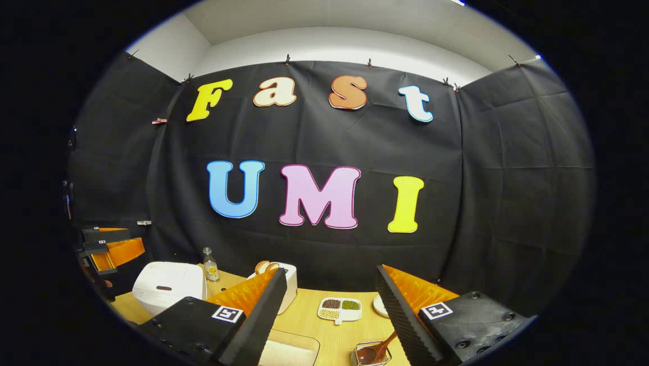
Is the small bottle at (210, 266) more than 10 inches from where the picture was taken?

yes

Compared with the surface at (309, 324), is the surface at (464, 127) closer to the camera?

no

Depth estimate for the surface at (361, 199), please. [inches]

In this image, the depth of the surface at (361, 199) is roughly 30.9 inches.

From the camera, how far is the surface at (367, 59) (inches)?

The photo places the surface at (367, 59) at a depth of 34.1 inches.

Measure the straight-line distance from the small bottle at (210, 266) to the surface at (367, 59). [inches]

The 3D distance between the small bottle at (210, 266) and the surface at (367, 59) comes to 59.9 inches.

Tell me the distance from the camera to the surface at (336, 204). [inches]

The camera sees the surface at (336, 204) at a depth of 31.0 inches.

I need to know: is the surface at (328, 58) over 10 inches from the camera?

yes

